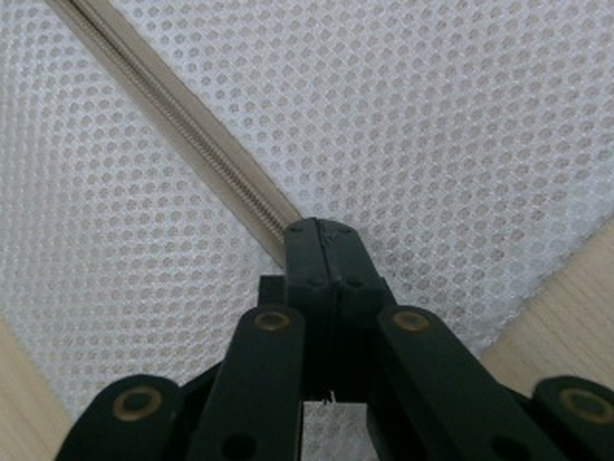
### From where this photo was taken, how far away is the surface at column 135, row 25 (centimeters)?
Its depth is about 12 centimeters.

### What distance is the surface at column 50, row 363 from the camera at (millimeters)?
The surface at column 50, row 363 sits about 122 millimeters away.

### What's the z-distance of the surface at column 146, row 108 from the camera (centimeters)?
Looks like 12 centimeters.

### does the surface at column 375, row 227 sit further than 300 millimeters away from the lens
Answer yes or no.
No

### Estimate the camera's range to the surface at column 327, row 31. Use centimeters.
Looks like 12 centimeters.

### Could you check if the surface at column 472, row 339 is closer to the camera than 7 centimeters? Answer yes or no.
No

